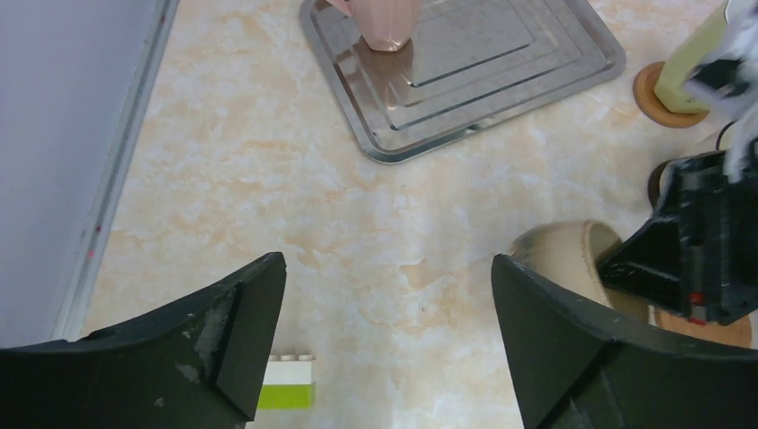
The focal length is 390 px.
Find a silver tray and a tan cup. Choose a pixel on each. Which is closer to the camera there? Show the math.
Silver tray: pixel (498, 57), depth ~ 47.7 cm
Tan cup: pixel (385, 18), depth ~ 41.2 cm
Comparison: 41.2 < 47.7
Answer: tan cup
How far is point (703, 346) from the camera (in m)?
0.07
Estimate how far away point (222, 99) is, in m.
0.45
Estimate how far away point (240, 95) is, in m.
0.45
